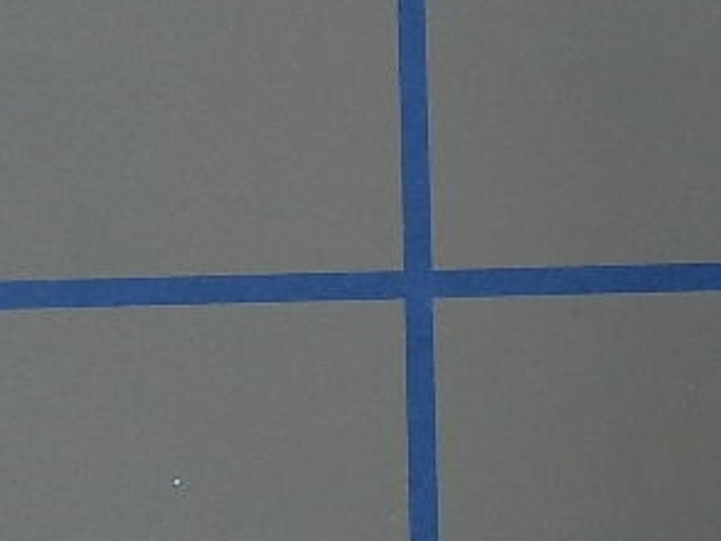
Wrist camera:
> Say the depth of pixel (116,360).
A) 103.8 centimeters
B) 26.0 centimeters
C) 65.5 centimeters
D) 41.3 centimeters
D) 41.3 centimeters
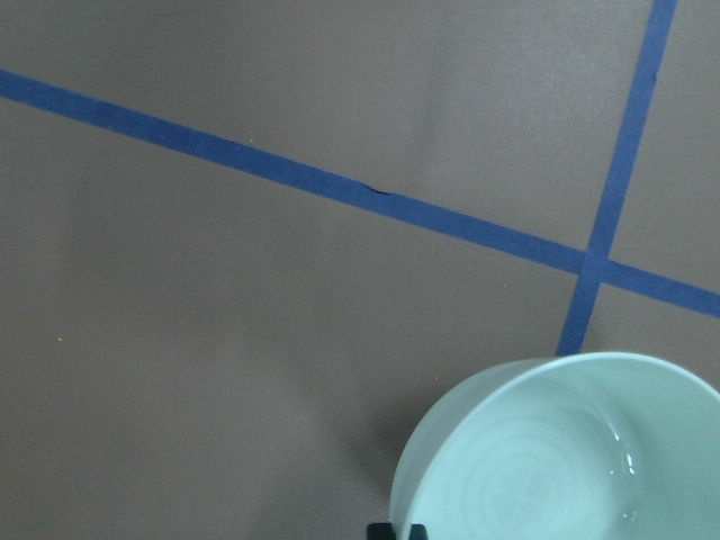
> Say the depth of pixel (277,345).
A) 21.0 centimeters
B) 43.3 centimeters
A) 21.0 centimeters
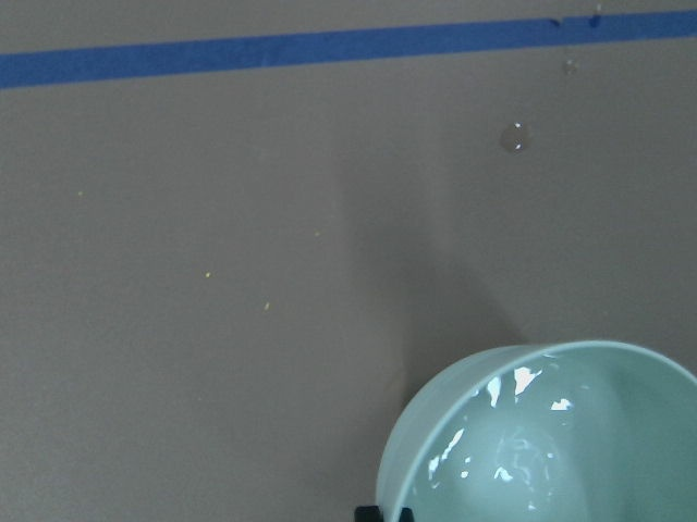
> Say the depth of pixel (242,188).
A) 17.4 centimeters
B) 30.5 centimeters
A) 17.4 centimeters
